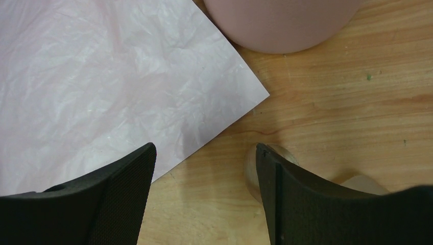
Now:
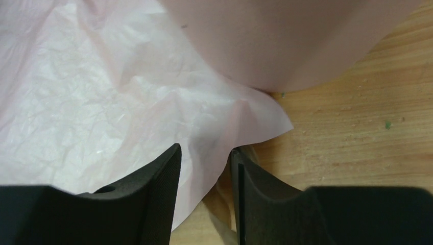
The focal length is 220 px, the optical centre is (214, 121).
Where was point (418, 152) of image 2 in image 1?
[392, 98]
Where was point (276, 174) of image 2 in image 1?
[278, 120]
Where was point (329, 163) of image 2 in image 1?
[323, 109]
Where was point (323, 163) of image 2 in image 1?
[318, 109]
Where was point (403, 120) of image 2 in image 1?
[381, 73]
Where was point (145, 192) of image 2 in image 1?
on the gripper
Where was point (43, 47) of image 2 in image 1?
[62, 12]
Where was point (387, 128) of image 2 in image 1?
[368, 79]
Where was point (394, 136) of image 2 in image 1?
[374, 86]
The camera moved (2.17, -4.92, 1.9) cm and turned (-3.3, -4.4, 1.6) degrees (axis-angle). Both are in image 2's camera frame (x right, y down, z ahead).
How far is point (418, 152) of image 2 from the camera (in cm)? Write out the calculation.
In image 1: (392, 98)
Lens distortion: small
Corrected for the turn = (392, 98) rotated by (3.3, 4.4, -1.6) degrees = (423, 77)
Parallax in y = 77 - 152 = -75 px
Pixels from centre = 77 - 121 = -44 px
Depth = (focal length * move down - pixels from centre * move ahead) / parallax = (220 * (-4.92) - (-44) * 1.9) / (-75) = (-1082.4 - (-83.6)) / (-75) = -998.8 / (-75) = 13.3 cm
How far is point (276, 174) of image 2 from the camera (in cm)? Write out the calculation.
In image 1: (278, 120)
Lens distortion: small
Corrected for the turn = (278, 120) rotated by (3.3, 4.4, -1.6) degrees = (297, 105)
Parallax in y = 105 - 174 = -69 px
Pixels from centre = 105 - 121 = -16 px
Depth = (focal length * move down - pixels from centre * move ahead) / parallax = (220 * (-4.92) - (-16) * 1.9) / (-69) = (-1082.4 - (-30.4)) / (-69) = -1052 / (-69) = 15.2 cm
